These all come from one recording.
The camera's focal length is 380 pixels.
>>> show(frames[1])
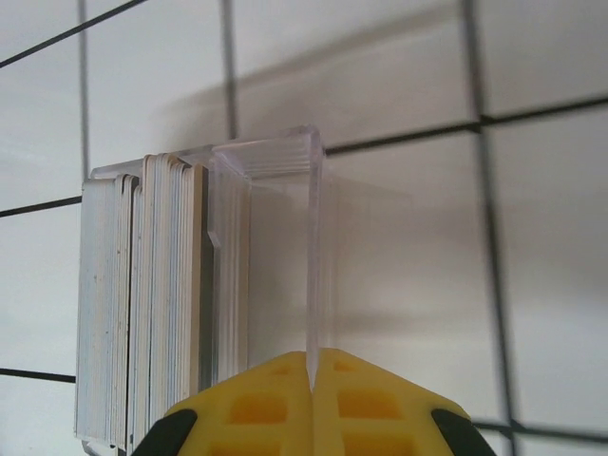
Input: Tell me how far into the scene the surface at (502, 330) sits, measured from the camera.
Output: 4.8 inches
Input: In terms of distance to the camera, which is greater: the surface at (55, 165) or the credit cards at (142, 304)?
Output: the surface at (55, 165)
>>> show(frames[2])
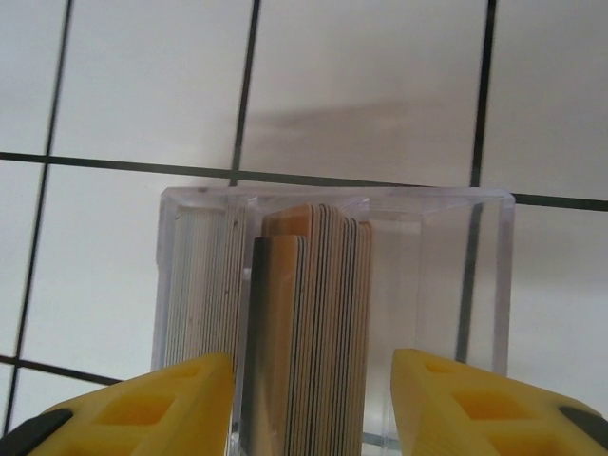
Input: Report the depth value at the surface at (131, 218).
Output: 6.8 inches
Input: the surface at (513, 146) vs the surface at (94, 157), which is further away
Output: the surface at (94, 157)
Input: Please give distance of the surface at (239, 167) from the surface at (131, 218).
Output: 2.2 inches
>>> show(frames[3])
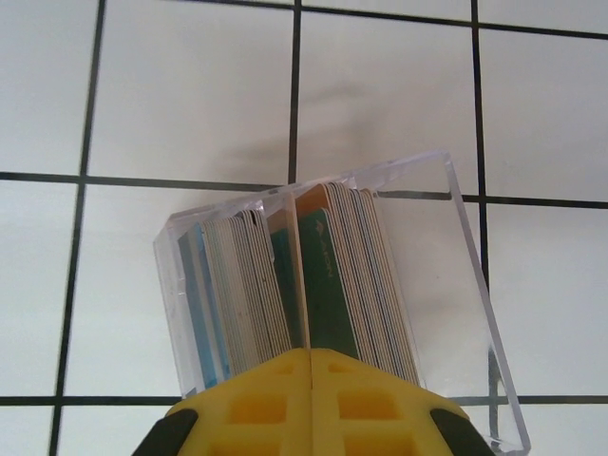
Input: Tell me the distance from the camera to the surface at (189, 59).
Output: 7.4 inches
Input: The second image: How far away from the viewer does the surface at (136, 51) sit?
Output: 7.0 inches
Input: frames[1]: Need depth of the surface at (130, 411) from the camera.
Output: 4.6 inches
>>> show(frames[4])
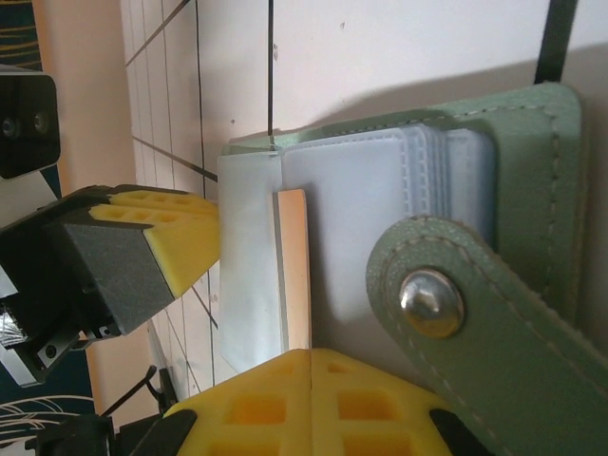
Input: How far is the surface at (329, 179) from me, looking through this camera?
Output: 3.4 inches
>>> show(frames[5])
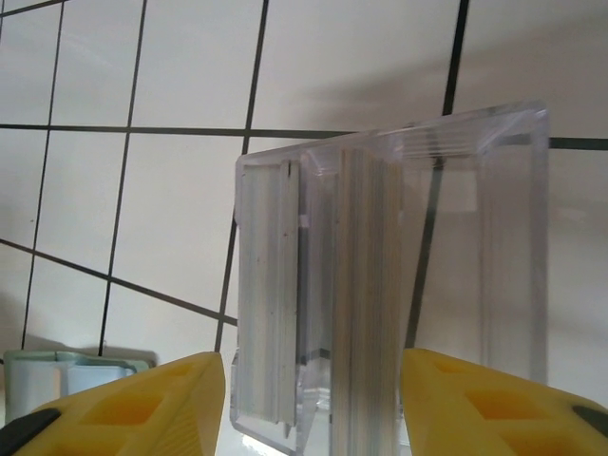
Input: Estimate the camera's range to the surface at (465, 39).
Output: 5.8 inches
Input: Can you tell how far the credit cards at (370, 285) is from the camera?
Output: 3.9 inches
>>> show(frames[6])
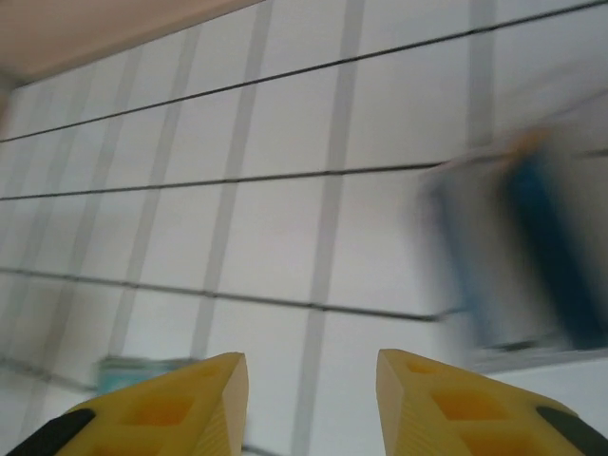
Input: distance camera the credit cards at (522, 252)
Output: 6.8 inches
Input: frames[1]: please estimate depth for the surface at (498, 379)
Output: 4.8 inches
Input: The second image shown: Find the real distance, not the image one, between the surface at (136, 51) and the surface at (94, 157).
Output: 2.1 inches
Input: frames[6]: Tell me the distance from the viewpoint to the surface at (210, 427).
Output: 2.5 inches
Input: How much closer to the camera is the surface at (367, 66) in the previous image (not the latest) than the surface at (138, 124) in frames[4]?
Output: 12.9 inches
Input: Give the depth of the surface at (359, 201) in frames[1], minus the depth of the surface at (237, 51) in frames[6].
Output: -9.2 inches
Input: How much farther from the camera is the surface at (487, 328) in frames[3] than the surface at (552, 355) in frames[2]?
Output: 1.9 inches
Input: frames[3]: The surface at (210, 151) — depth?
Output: 7.2 inches
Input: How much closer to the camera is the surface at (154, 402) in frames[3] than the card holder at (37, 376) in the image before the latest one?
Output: 4.1 inches
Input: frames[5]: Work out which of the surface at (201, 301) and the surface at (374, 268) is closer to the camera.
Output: the surface at (374, 268)
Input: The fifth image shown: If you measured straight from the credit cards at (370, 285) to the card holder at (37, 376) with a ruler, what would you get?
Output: 11.4 inches
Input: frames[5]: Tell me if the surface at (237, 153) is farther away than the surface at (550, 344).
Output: yep
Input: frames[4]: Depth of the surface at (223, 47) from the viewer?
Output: 6.9 inches
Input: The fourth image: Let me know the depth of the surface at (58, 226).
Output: 6.2 inches
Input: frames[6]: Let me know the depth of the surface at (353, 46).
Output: 12.1 inches
